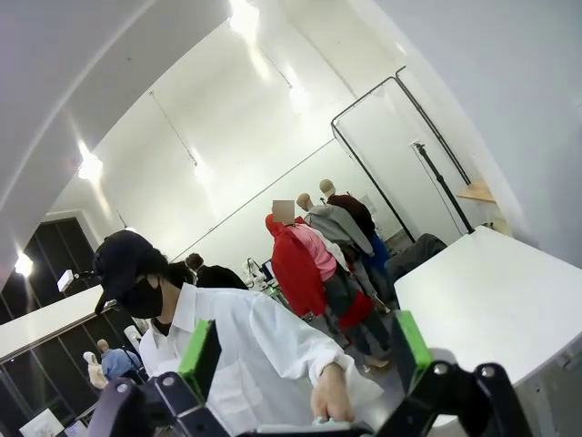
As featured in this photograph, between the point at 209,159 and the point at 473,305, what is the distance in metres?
5.647

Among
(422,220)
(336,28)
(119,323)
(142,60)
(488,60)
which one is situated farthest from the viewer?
(119,323)

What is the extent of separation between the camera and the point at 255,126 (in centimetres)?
581.5

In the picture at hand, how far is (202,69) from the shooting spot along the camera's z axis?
5.754 m

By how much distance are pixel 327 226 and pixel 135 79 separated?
2166 mm

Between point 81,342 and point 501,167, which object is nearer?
point 501,167

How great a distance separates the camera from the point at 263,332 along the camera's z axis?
834 millimetres

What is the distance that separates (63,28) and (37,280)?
635.1cm

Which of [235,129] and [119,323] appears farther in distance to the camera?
[119,323]

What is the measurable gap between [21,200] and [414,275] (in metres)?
2.584

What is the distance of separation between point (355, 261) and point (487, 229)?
6.272 feet

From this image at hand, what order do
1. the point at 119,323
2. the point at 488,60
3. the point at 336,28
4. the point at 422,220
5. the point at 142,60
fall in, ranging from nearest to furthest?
the point at 488,60, the point at 142,60, the point at 422,220, the point at 336,28, the point at 119,323

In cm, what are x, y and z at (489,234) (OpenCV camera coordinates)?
(94.2, 3.5, 135.1)

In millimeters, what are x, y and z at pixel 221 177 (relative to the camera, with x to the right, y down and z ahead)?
(-1288, -916, 5978)

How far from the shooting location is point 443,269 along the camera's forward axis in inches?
55.35

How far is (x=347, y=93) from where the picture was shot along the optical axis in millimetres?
5656

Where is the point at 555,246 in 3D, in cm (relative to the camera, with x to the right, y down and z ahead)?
(121.3, 8.8, 114.8)

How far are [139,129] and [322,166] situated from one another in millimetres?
3778

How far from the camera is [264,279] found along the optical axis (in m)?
4.942

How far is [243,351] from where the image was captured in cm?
80.8

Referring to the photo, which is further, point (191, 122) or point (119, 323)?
point (119, 323)

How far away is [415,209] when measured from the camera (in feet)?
11.598

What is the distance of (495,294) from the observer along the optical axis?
929 mm
